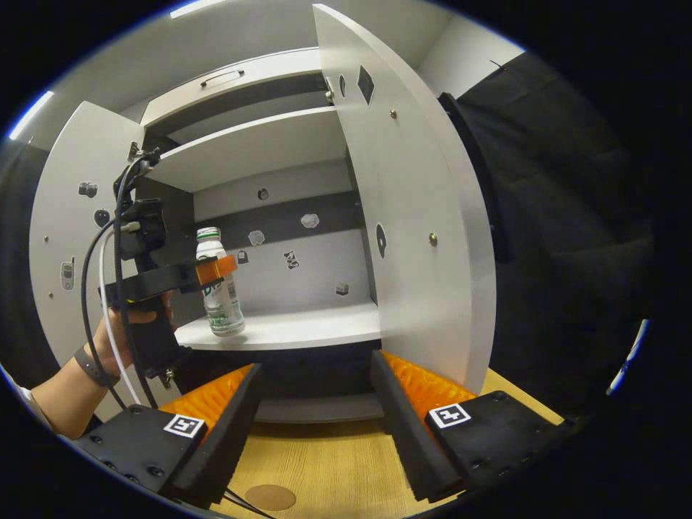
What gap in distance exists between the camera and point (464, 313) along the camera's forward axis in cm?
10.1

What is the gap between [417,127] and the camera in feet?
0.353

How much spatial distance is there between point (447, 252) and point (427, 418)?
0.091 meters

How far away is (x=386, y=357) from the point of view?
5.34 inches

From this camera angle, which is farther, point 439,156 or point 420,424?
point 439,156

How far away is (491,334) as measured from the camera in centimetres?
9.5

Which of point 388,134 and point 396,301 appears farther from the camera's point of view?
point 396,301

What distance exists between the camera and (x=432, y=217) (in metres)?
0.127

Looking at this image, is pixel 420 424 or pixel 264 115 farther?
pixel 264 115

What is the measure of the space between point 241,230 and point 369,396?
0.641 meters

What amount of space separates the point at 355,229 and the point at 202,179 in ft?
1.561

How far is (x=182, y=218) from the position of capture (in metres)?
0.543

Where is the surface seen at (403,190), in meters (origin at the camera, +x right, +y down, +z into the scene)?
(0.045, -0.059, 0.164)

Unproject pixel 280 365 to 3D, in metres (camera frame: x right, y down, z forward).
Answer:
(-0.196, 0.380, 0.627)

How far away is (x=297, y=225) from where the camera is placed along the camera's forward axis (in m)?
0.647

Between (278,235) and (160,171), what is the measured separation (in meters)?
0.395

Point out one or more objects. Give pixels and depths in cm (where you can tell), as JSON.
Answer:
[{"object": "cabinet shelf", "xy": [293, 328], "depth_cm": 44.5}, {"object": "coaster", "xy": [271, 497]}, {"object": "bottle", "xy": [215, 285]}, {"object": "wooden table", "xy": [323, 468]}]

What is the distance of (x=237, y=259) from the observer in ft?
2.096
